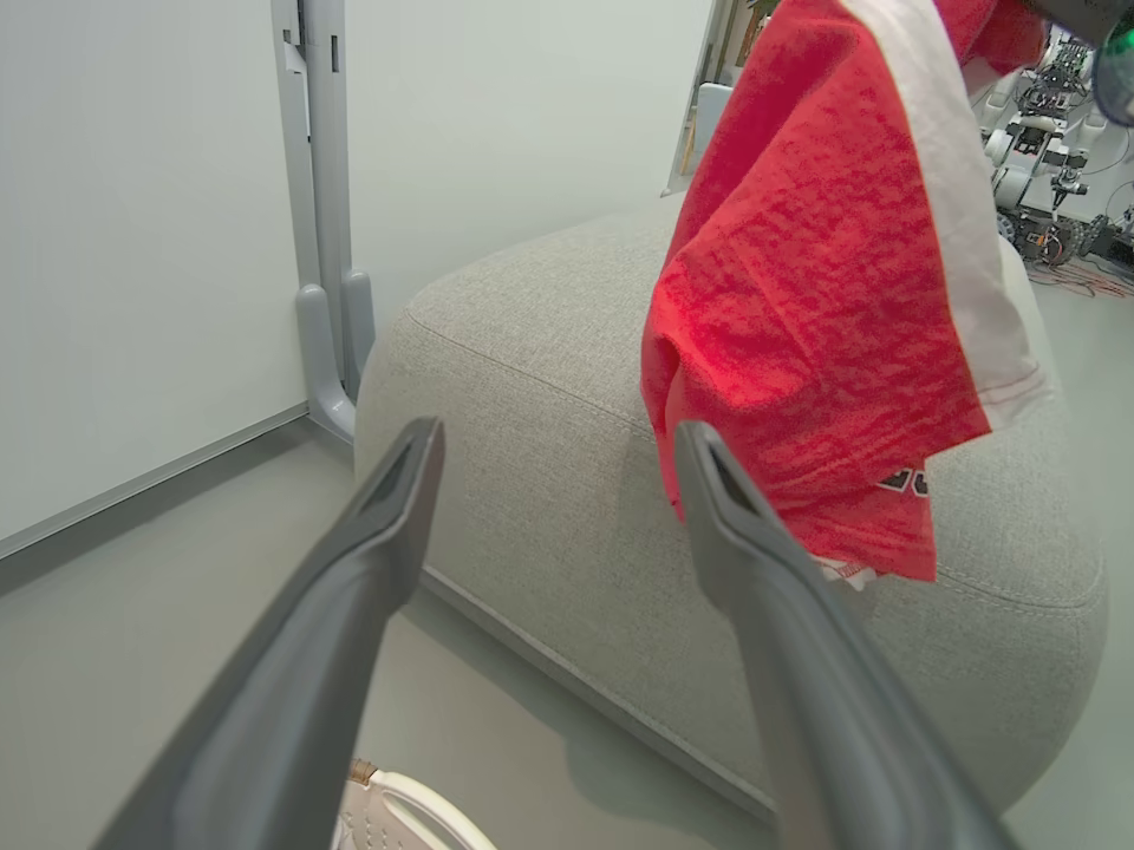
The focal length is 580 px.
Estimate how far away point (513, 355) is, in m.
0.440
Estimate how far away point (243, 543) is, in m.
0.683
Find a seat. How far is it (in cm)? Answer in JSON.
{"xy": [516, 355], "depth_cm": 43.9}
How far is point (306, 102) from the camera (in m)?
0.618
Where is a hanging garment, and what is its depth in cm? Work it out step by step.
Pixel: (823, 296)
Edges: (655, 289), (1009, 290)
Apparent size = √((1009 − 655)² + (290 − 289)²) = 354 px
Real size ≈ 13.8 cm
Depth = focal length × real size ÷ apparent size = 580 × 13.8 ÷ 354 = 22.6 cm
